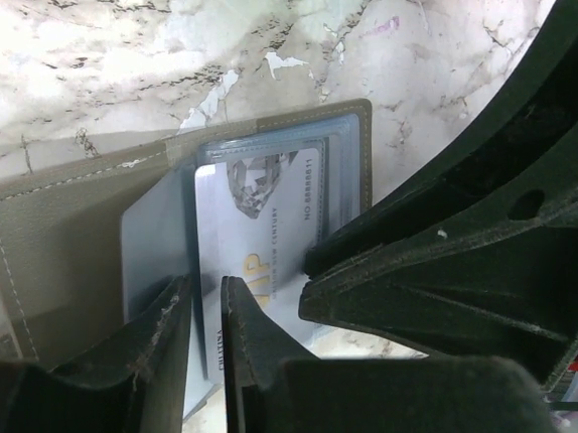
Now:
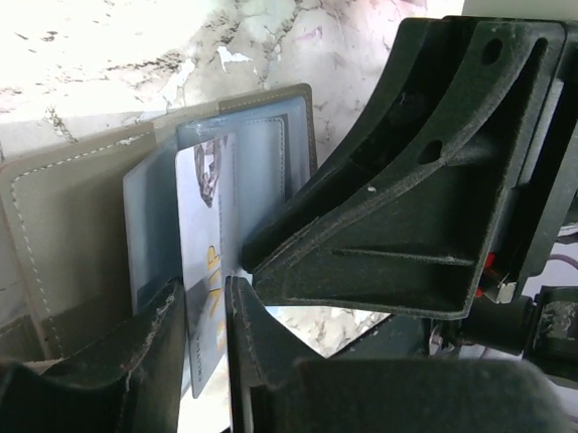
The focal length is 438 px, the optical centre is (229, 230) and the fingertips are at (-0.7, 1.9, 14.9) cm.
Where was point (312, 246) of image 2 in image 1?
[366, 278]
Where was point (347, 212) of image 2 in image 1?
[410, 252]
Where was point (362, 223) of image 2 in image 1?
[427, 265]
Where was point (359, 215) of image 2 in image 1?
[423, 259]
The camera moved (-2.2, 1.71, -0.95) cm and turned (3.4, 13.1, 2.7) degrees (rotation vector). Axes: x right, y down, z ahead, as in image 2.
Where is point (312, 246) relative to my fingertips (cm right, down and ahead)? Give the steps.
In image 1: (366, 278)
Lens distortion: small
Corrected for the turn = (366, 278) rotated by (-3.4, -13.1, -2.7) degrees = (265, 298)
Disparity in y = 298 - 246 = 52 px
Pixels from centre = 298 - 230 = 68 px
Depth = (focal length * move down - pixels from centre * move ahead) / disparity = (438 * 1.71 - 68 * (-0.95)) / 52 = (748.98 - (-64.6)) / 52 = 813.58 / 52 = 15.6 cm
Right of the camera = (x - centre x) * depth / focal length = (312 - 229) * 15.6 / 438 = 3.0 cm
Down from the camera = (y - centre y) * depth / focal length = (246 - 230) * 15.6 / 438 = 0.6 cm
From the fingertips = (right, down, depth) - fingertips = (3.0, 0.6, 15.6) - (-0.7, 1.9, 14.9) = (3.7, -1.3, 0.7) cm
Between the fingers? maybe
